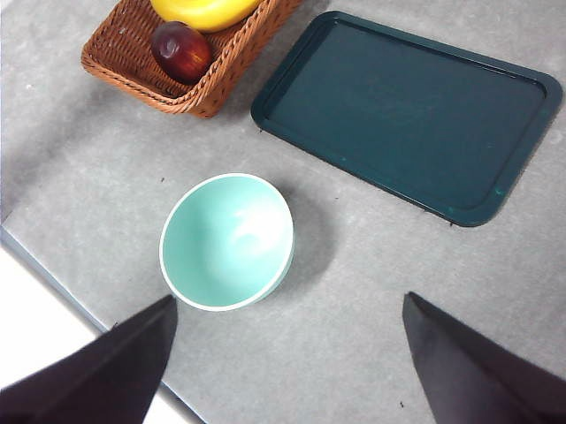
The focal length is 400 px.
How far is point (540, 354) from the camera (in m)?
0.291
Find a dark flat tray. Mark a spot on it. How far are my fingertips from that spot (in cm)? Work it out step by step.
Where the fingertips would meet: at (293, 306), depth: about 12.3 cm
Dark flat tray: at (407, 116), depth: about 38.6 cm
Forward = object depth - fingertip depth = 38.6 - 12.3 = 26.3 cm
Right of the fingertips: about 11.2 cm
Down from the fingertips: about -12.1 cm
Straight-line distance = sqrt(forward^2 + right^2 + down^2) = sqrt(26.3^2 + 11.2^2 + (-12.1)^2) = 31.0 cm
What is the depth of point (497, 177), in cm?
34.1
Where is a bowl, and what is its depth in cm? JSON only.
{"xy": [227, 241], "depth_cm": 38.7}
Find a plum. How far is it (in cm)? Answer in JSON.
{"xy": [181, 49], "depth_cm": 42.7}
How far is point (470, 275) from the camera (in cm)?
32.3
